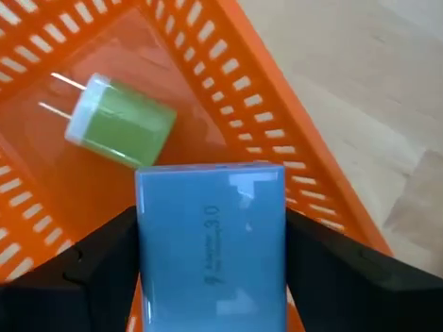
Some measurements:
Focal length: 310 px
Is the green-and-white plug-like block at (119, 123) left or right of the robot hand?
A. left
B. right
A.
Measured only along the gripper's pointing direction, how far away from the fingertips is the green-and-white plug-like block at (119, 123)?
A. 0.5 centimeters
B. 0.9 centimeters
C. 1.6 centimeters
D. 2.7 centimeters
D.
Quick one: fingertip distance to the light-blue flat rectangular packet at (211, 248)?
2.1 centimeters.
